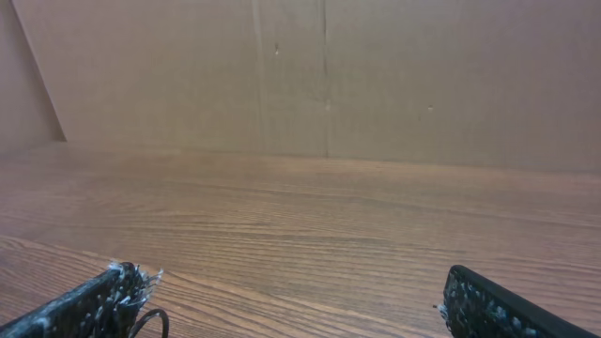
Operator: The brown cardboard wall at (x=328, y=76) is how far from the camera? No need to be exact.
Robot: Looks like 599 millimeters.
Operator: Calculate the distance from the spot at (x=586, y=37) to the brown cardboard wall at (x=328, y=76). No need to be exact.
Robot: My estimate is 398 millimeters.
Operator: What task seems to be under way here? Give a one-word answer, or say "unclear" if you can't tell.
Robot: Unclear
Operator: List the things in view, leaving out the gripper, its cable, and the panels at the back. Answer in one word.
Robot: Table
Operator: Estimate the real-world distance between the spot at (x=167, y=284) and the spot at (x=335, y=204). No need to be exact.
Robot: Roughly 265 millimeters in a straight line.
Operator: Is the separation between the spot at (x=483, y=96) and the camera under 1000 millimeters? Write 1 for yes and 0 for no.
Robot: 1
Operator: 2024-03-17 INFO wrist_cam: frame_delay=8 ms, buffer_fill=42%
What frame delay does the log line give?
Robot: 8 ms
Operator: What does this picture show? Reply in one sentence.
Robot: Two dark gripper fingers reach in over a bare brown wood-grain surface with plain tan panels behind it.
